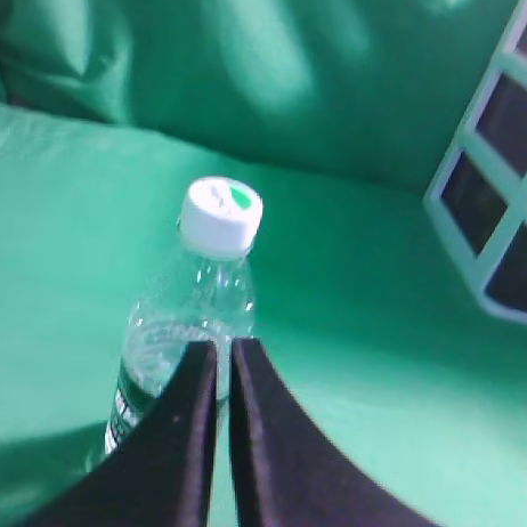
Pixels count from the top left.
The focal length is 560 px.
<question>Alignment to the white cap, two components please: lateral and vertical. Reply in plain English.</question>
<answer>0.1 cm left and 0.1 cm up in the tool frame.</answer>
<question>How far to go forward till I'm level with the white cap? Reply in plain English.</question>
<answer>10.5 cm forward.</answer>
